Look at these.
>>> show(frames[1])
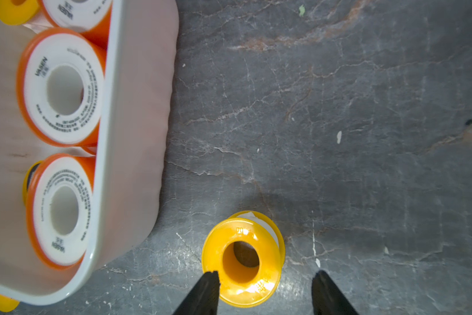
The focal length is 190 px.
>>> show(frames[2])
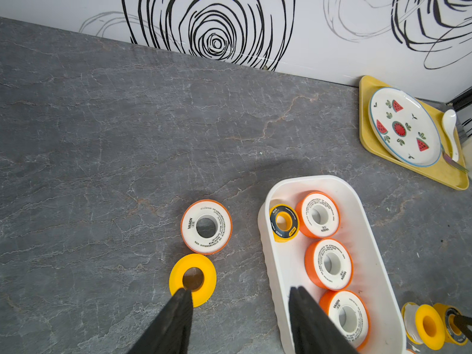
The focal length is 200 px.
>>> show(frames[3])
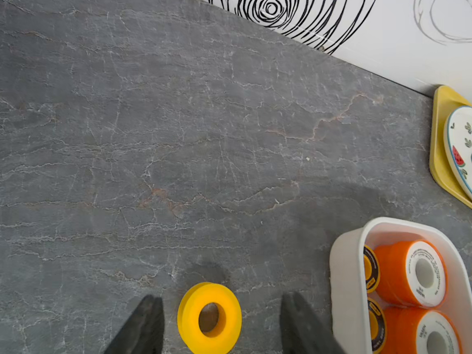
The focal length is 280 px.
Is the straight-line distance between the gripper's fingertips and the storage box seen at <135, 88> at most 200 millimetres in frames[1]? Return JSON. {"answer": true}
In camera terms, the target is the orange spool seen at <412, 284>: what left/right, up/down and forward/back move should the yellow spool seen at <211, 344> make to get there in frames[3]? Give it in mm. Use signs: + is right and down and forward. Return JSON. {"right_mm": 229, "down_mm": -19, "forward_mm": 70}
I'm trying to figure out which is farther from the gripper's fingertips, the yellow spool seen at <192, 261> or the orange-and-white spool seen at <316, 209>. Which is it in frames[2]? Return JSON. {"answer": "orange-and-white spool"}
